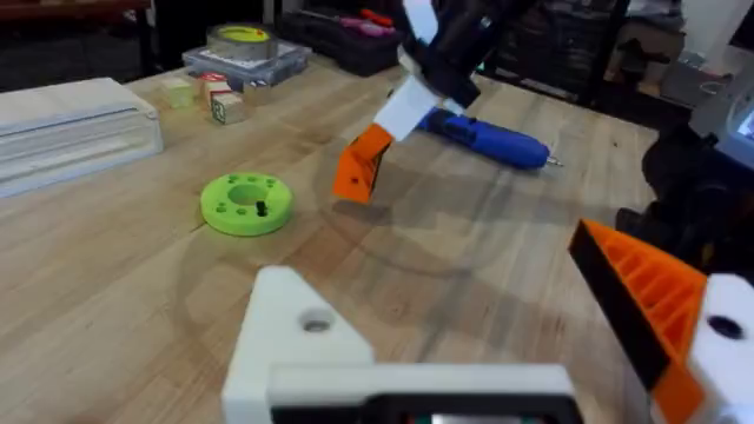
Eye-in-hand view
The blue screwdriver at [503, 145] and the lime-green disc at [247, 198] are 13.9 inches apart.
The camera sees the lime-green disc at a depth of 17.8 inches.
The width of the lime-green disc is 3.4 inches.
